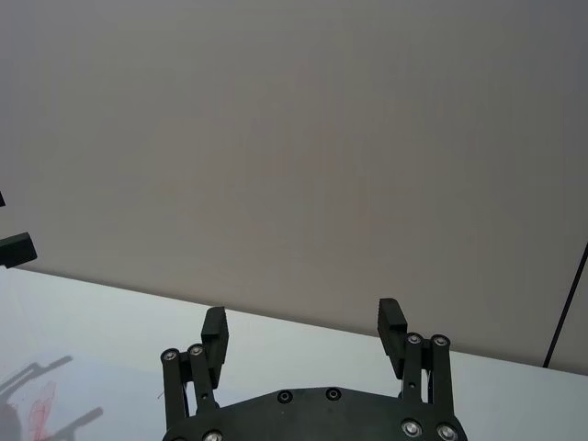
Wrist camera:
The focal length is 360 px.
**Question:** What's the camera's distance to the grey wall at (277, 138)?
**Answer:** 37.6 cm

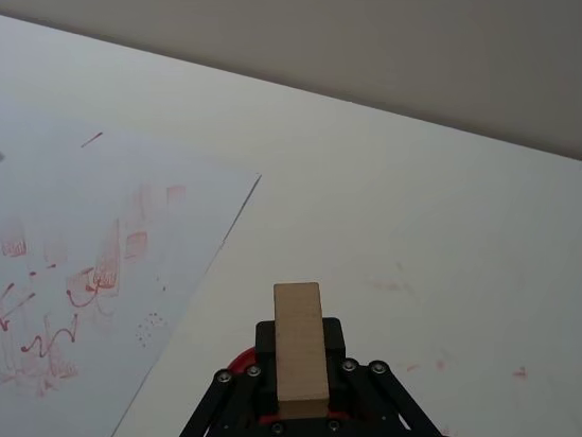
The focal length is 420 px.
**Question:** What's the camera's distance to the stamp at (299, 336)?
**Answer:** 14.6 cm

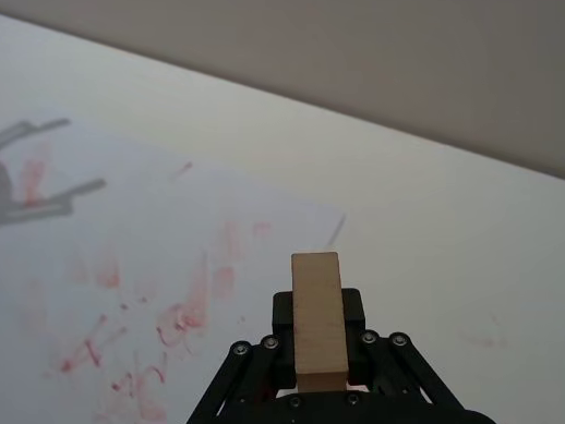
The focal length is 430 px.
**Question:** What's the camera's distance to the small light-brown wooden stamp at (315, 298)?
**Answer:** 14.9 cm

